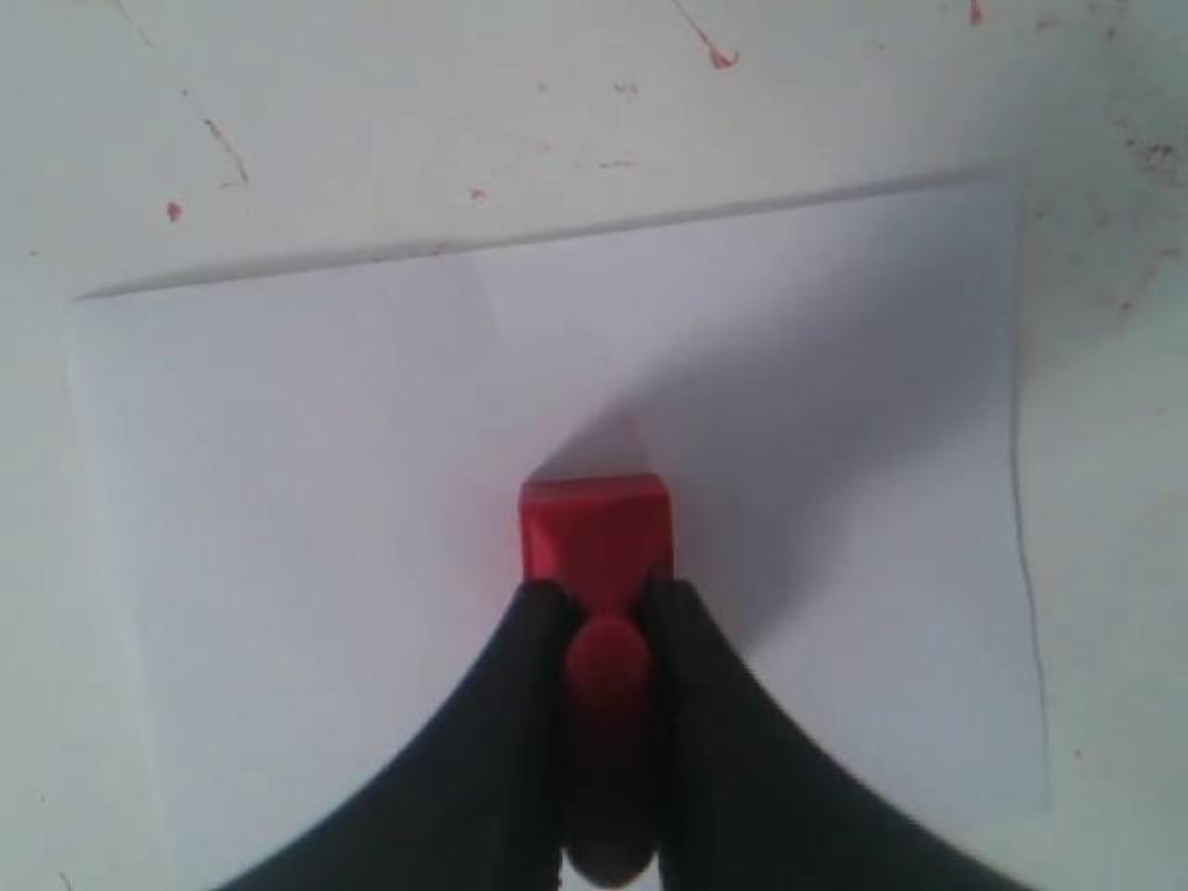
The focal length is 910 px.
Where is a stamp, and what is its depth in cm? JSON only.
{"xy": [591, 531], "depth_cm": 11.5}
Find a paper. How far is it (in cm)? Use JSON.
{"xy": [318, 483], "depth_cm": 12.6}
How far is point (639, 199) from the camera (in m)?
0.123
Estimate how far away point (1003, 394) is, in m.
0.131
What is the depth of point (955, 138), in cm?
12.5
